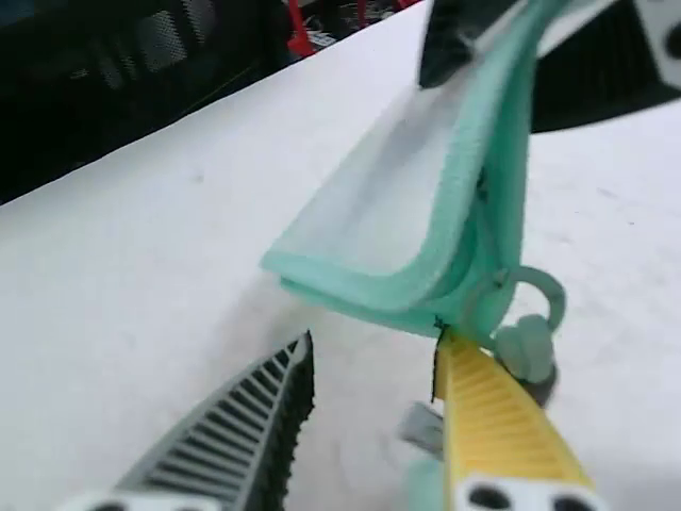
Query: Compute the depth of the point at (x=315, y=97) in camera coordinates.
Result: Around 49 cm.
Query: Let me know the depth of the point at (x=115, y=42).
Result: Around 52 cm.
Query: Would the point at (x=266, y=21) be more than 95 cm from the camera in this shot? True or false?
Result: False.
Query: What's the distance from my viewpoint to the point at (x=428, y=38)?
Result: Around 14 cm.
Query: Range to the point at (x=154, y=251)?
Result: Around 37 cm.
